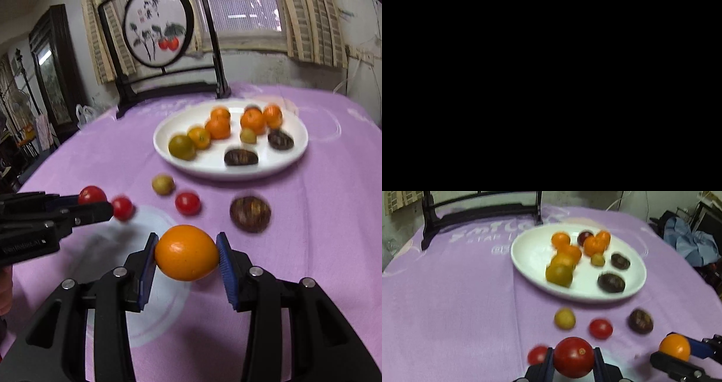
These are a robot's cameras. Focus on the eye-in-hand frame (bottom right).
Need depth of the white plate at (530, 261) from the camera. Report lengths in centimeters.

It's about 28.1 centimeters away.

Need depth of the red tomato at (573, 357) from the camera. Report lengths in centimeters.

It's about 9.8 centimeters away.

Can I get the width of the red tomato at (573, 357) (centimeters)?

Somewhere near 2.7 centimeters.

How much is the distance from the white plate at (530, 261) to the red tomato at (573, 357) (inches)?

About 9.1 inches.

